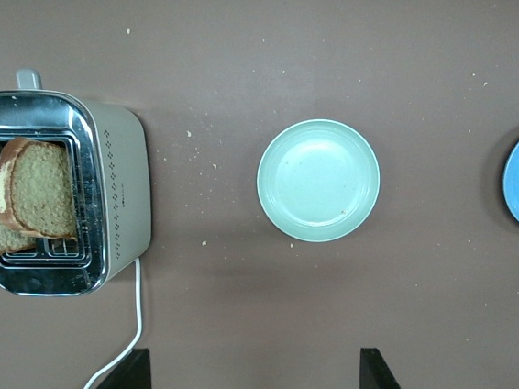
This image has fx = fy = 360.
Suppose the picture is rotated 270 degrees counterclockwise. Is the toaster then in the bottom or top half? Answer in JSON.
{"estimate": "top"}
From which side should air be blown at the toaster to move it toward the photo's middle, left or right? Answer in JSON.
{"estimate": "left"}
